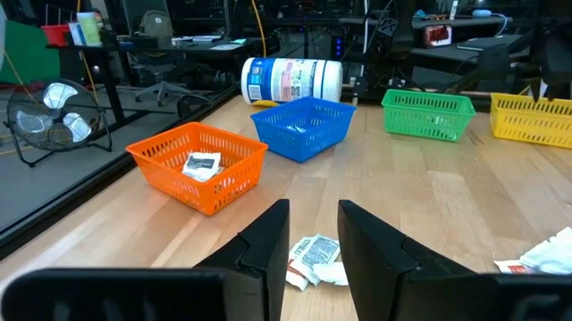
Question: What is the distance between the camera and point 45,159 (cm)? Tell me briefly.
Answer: The camera is 197.7 centimetres from point 45,159.

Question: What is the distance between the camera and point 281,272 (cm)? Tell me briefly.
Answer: Roughly 7.9 centimetres.

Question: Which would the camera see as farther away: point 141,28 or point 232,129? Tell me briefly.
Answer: point 141,28

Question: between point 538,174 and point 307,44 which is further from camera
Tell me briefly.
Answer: Point 307,44 is farther.

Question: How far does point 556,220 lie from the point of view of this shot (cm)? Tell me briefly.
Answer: About 32.7 centimetres from the camera.

